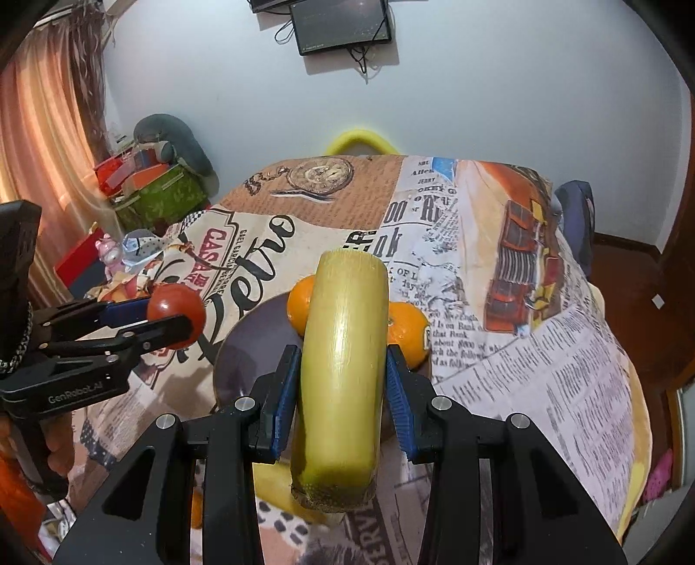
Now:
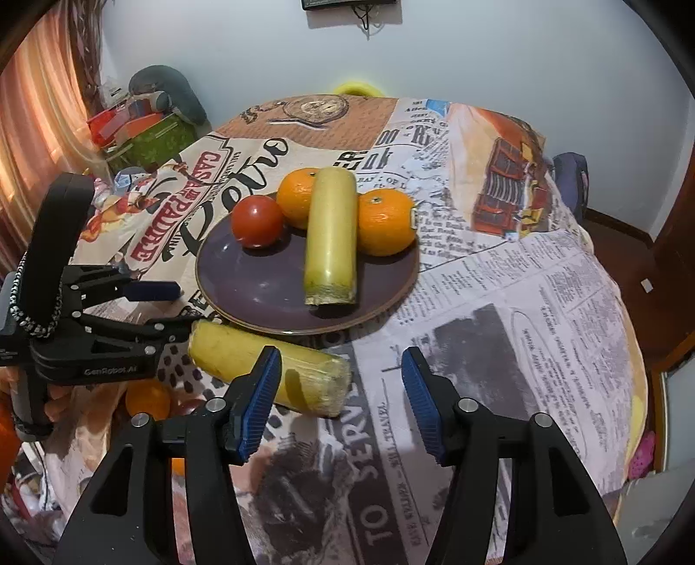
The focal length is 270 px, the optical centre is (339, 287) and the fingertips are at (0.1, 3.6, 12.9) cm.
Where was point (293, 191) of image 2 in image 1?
[303, 305]
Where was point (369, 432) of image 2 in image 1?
[383, 536]
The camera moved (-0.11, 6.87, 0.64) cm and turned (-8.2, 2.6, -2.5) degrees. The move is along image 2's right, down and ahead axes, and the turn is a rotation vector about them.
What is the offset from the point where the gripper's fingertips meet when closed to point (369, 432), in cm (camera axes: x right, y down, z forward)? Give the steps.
In image 1: (383, 536)
Lens distortion: too large to triangulate
Estimated depth ≈ 14.3 cm
Right of the camera ≈ 1.8 cm
Down from the camera ≈ 8.6 cm
Offset = (right, down, depth) − fingertips = (1.8, 8.6, 14.3) − (0.1, 3.6, 12.9) = (1.7, 5.0, 1.4) cm
Would the fingertips close on that exact spot? no
